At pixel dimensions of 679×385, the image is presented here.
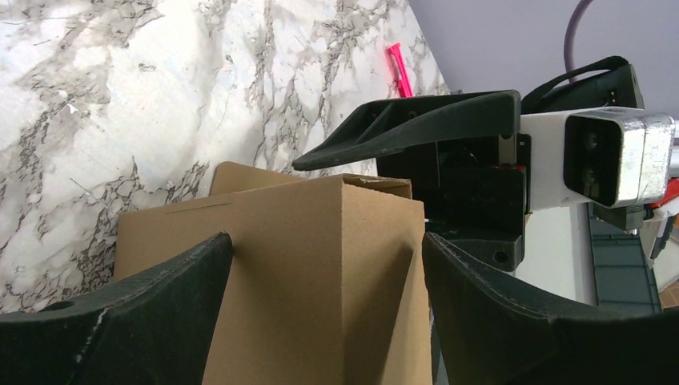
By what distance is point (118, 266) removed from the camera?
0.219 m

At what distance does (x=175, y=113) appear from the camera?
270mm

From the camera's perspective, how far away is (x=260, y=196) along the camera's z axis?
0.476ft

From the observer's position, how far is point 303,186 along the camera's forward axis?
0.132 m

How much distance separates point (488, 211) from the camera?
0.209m

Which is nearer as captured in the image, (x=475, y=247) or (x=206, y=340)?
(x=206, y=340)

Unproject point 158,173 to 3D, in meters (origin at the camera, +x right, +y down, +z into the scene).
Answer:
(-0.136, -0.017, 0.255)

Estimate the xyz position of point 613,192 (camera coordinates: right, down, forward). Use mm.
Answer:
(125, -2, 158)

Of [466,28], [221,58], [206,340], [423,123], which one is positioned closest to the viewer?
[206,340]

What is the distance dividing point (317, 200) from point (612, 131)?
0.138 m

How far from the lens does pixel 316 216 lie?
4.99 inches

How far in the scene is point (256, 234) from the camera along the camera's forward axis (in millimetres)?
144

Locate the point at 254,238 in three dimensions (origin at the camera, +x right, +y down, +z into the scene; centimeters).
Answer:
(-3.7, 1.8, 14.5)

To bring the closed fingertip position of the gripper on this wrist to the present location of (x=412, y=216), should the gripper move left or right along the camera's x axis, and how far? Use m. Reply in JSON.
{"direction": "right", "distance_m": 0.039}

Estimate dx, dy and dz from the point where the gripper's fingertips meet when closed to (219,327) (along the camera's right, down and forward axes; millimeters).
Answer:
(-46, 38, 1)

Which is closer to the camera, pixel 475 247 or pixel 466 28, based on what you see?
pixel 475 247

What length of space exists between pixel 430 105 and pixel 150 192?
20.2 cm

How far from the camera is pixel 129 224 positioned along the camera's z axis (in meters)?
0.218

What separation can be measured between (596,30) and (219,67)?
70.0cm

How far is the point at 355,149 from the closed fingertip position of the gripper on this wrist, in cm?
6.0

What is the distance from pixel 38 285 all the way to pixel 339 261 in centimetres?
18.9

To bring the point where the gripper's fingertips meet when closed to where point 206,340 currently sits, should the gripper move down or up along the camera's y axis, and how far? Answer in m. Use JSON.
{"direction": "down", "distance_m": 0.031}

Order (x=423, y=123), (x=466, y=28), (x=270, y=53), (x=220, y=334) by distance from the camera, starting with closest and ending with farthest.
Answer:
(x=220, y=334), (x=423, y=123), (x=270, y=53), (x=466, y=28)

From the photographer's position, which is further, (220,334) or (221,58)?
(221,58)

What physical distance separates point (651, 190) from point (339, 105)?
1.130ft

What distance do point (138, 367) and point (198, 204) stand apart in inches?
4.02

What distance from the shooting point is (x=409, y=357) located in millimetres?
145
